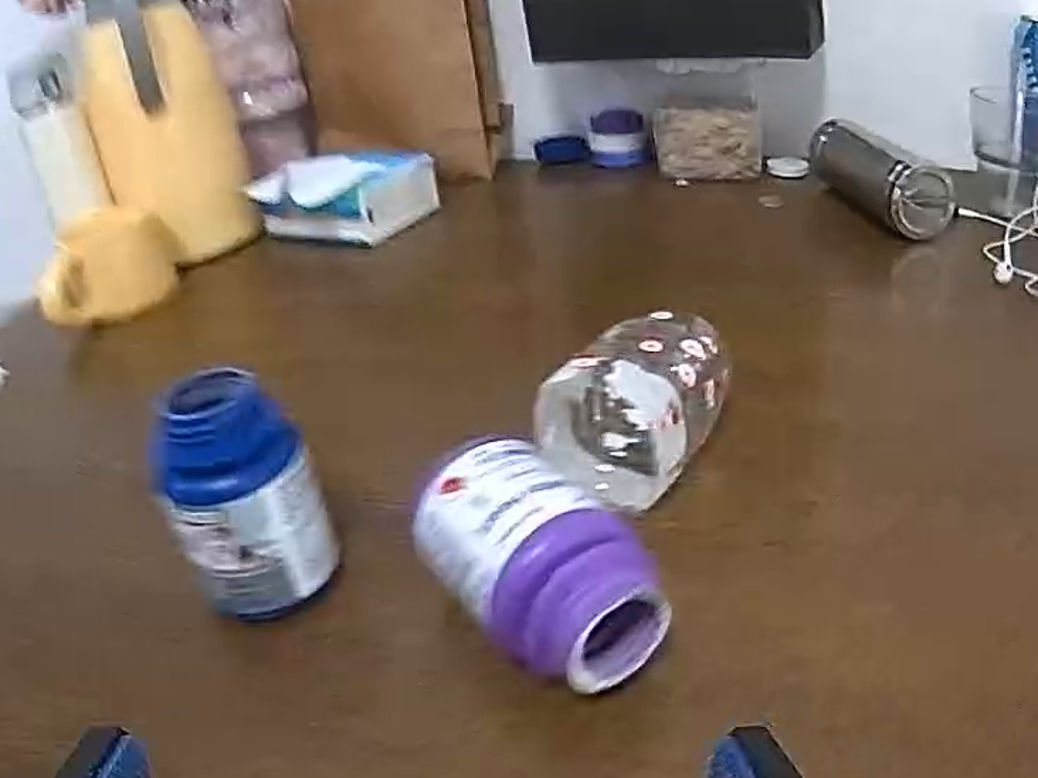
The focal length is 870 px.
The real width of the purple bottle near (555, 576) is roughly 2 in.
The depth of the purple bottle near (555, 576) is 11 in.
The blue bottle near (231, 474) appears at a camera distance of 13 in.
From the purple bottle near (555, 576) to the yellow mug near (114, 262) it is 22 in.
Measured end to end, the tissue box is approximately 7 in.
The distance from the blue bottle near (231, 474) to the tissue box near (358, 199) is 17 in.
